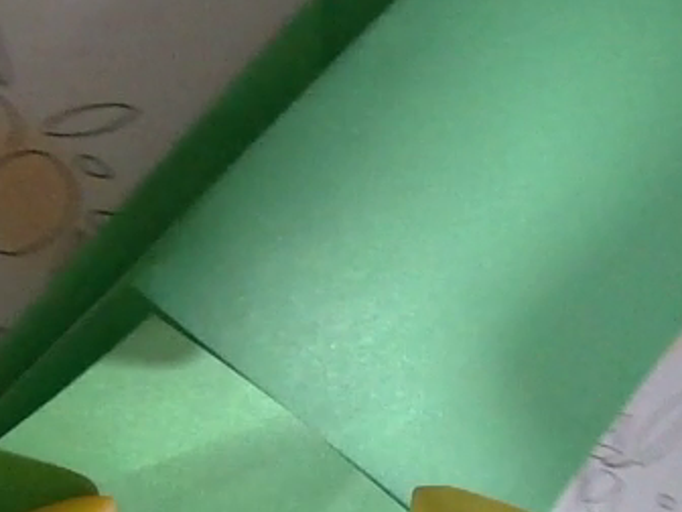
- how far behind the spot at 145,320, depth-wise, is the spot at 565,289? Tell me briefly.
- 4.4 cm behind.
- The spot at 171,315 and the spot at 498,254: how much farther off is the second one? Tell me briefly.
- 3.1 cm, approximately.
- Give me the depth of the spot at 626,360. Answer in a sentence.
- It's 14.8 cm away.
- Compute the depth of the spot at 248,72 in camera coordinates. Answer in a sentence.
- The camera is 10.1 cm from the spot at 248,72.
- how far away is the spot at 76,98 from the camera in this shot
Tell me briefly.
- About 8.9 cm.
